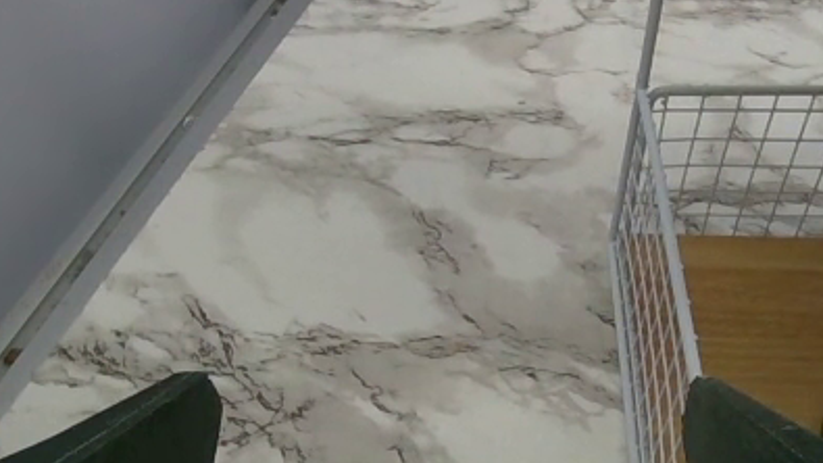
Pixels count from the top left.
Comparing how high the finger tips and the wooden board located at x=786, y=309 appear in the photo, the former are lower.
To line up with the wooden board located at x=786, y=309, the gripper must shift right.
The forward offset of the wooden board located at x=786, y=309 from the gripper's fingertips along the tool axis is 11.5 cm.
